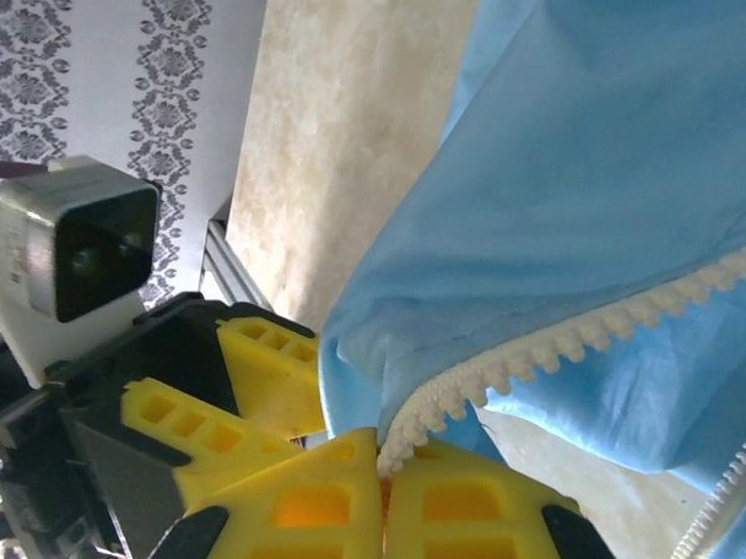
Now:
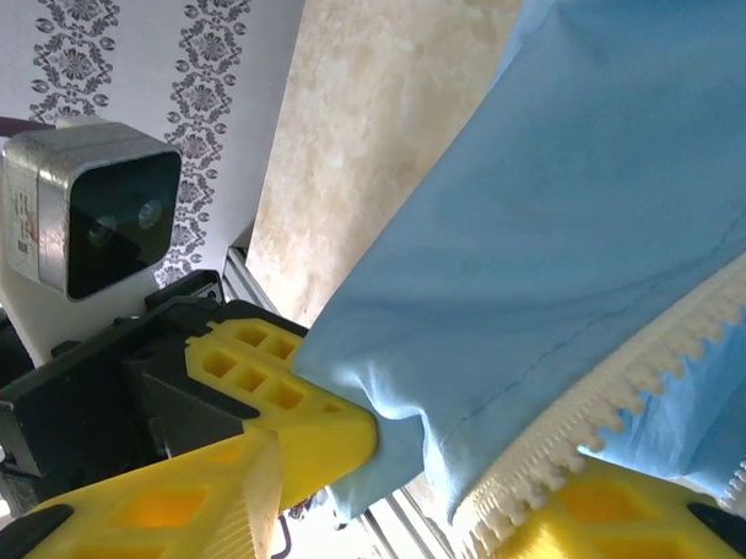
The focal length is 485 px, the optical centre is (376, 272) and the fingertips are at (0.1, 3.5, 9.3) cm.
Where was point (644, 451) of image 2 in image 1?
[624, 443]
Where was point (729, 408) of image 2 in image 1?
[719, 398]
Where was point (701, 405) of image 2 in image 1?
[685, 396]
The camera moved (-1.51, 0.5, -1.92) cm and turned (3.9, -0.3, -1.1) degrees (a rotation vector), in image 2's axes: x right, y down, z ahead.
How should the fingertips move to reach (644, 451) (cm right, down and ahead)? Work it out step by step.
In image 1: (624, 443)
Lens distortion: small
Without the rotation = (624, 443) rotated by (-3.9, 0.3, 1.1) degrees = (630, 487)
Parallax in y = 487 − 451 = 36 px
Pixels from centre = 487 − 272 = 215 px
Depth = (focal length × move down − pixels from centre × move ahead) / parallax = (485 × 0.5 − 215 × (-1.92)) / 36 = (242.5 − (-412.8)) / 36 = 655.3 / 36 = 18.2 cm
Right of the camera ≈ 10.2 cm
Down from the camera ≈ 6.8 cm
Offset = (right, down, depth) − fingertips = (10.2, 6.8, 18.2) − (0.1, 3.5, 9.3) = (10.1, 3.3, 8.9) cm
Between the fingers? no
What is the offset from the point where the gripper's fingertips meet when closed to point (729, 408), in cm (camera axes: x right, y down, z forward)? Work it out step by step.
In image 1: (719, 398)
Lens distortion: small
Without the rotation = (719, 398) rotated by (-3.9, 0.3, 1.1) degrees = (727, 441)
Parallax in y = 441 − 408 = 33 px
Pixels from centre = 441 − 272 = 169 px
Depth = (focal length × move down − pixels from centre × move ahead) / parallax = (485 × 0.5 − 169 × (-1.92)) / 33 = (242.5 − (-324.48)) / 33 = 566.98 / 33 = 17.2 cm
Right of the camera ≈ 12.7 cm
Down from the camera ≈ 4.9 cm
Offset = (right, down, depth) − fingertips = (12.7, 4.9, 17.2) − (0.1, 3.5, 9.3) = (12.6, 1.4, 7.9) cm
Between the fingers? no
